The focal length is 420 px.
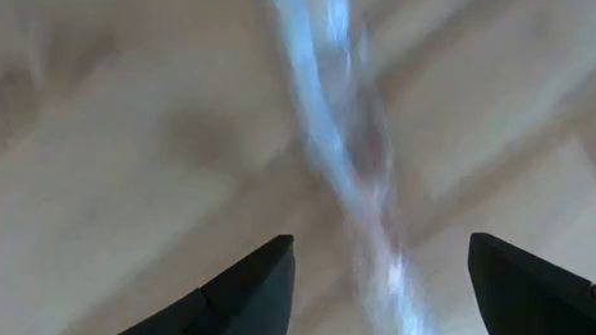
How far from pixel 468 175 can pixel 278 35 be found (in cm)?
7.2

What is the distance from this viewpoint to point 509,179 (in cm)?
13.0

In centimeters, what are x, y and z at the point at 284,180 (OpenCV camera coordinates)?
(-0.3, 0.4, 12.0)

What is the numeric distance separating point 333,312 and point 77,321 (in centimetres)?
7.5

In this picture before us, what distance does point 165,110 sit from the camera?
0.362 ft

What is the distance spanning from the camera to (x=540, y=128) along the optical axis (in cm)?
12.6

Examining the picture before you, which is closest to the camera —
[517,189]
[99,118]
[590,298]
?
[590,298]

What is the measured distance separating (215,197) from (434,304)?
8.3 cm

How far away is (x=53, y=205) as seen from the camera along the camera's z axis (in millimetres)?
114

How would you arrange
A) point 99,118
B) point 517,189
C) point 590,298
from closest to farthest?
point 590,298 → point 99,118 → point 517,189

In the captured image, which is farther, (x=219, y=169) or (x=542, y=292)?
(x=219, y=169)

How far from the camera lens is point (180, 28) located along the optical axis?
0.105 metres

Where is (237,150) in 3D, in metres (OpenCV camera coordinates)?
(-0.016, -0.005, 0.116)

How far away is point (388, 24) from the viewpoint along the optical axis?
4.37 inches

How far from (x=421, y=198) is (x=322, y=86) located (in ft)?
0.156

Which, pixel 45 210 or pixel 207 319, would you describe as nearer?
pixel 207 319

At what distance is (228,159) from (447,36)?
2.77 inches

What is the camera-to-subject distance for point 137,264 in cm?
12.1

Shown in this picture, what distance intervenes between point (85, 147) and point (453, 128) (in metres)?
0.101

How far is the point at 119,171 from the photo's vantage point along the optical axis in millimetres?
113

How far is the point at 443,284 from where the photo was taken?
0.452ft

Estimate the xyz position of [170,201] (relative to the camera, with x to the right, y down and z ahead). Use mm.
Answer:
(-34, 9, 117)

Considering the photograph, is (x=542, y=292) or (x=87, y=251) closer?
(x=542, y=292)
